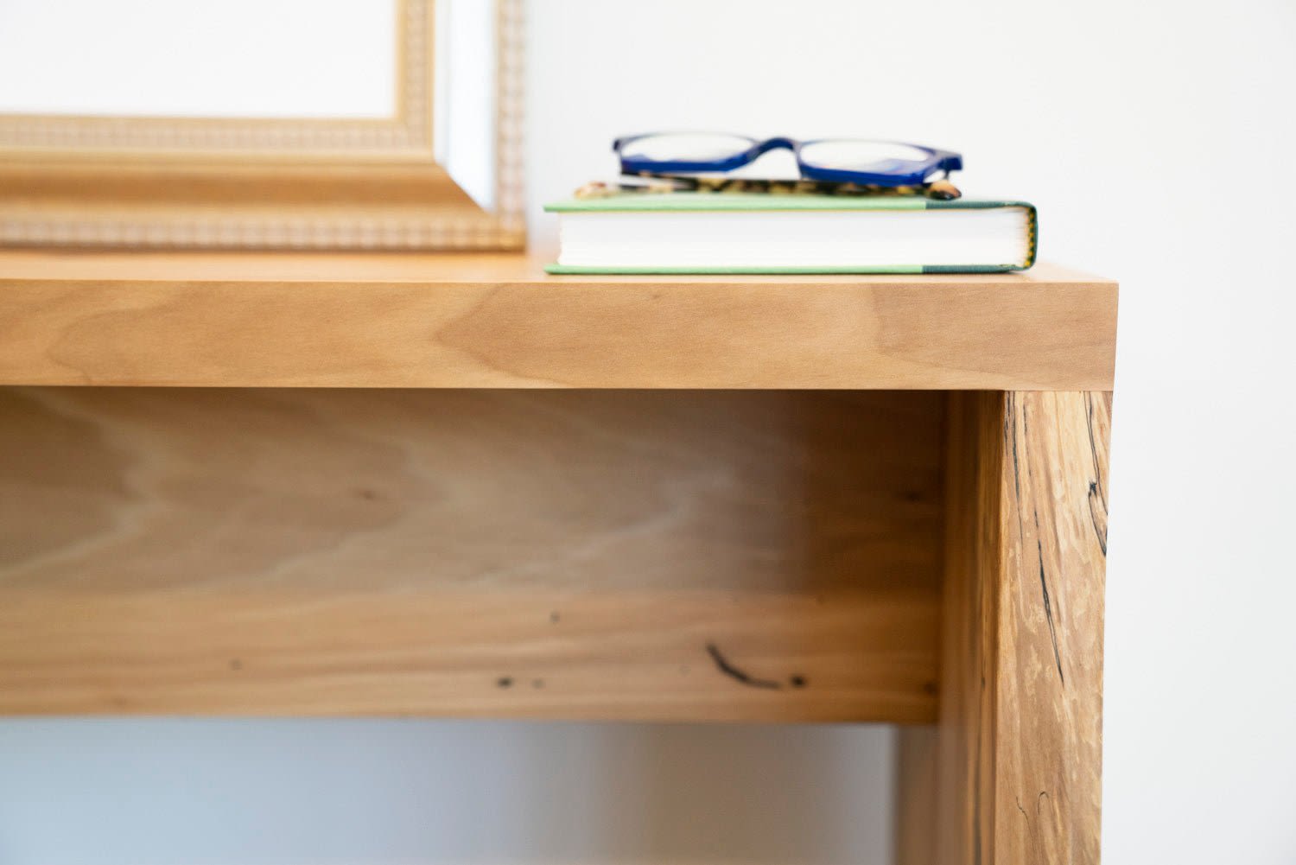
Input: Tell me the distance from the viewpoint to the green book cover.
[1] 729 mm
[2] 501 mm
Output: 2
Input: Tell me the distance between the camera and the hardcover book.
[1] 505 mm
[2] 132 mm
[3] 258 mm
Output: 1
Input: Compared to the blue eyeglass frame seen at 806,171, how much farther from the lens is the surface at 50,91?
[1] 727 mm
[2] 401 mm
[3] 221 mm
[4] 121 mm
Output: 4
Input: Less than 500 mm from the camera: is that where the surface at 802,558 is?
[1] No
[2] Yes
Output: 1
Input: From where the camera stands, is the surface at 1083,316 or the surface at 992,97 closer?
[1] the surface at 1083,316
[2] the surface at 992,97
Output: 1
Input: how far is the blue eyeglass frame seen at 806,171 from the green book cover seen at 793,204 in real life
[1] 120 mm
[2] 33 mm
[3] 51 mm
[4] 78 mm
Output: 3
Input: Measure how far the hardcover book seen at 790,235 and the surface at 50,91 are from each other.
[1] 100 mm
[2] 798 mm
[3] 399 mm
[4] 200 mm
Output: 3
